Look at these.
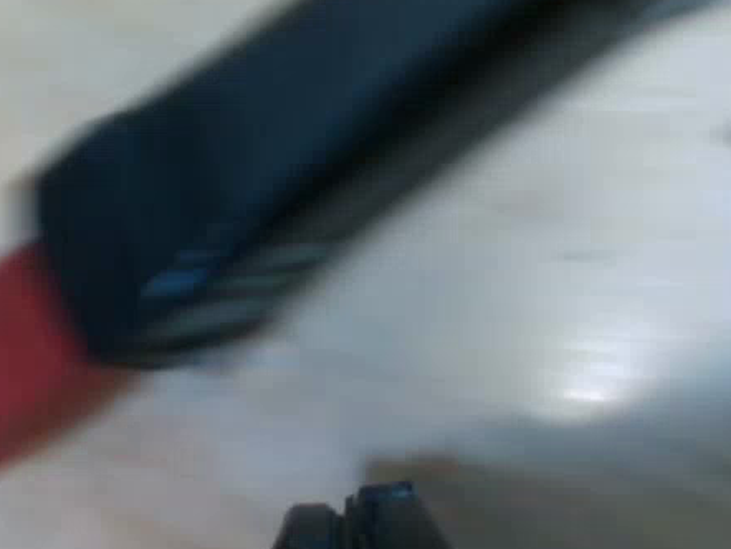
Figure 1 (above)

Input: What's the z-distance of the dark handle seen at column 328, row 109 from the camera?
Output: 9.7 cm
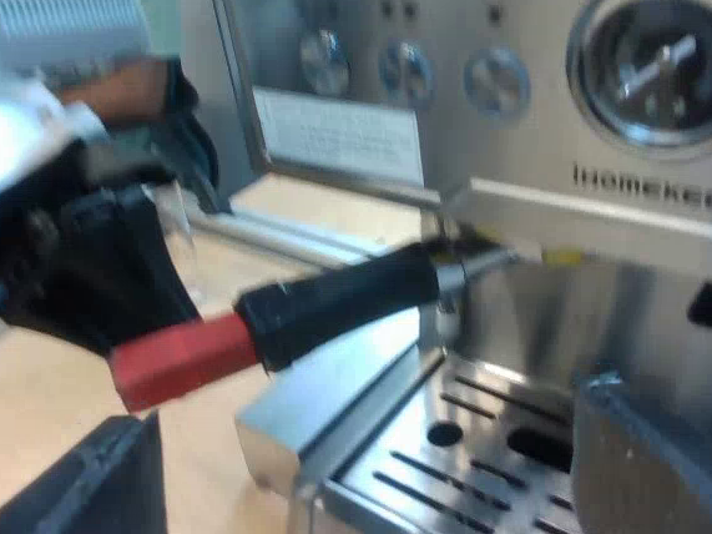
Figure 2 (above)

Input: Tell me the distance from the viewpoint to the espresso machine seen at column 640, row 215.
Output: 20.9 cm
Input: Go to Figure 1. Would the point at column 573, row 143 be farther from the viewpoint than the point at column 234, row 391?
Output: No
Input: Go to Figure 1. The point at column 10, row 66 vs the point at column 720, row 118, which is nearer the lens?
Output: The point at column 720, row 118
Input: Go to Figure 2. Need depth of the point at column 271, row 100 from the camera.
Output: 27.3 cm
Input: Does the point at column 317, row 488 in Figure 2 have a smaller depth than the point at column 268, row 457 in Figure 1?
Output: No
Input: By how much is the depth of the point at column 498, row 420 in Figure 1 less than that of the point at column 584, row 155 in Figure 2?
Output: 8.8 cm
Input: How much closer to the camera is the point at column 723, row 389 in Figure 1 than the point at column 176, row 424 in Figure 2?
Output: 40.2 cm
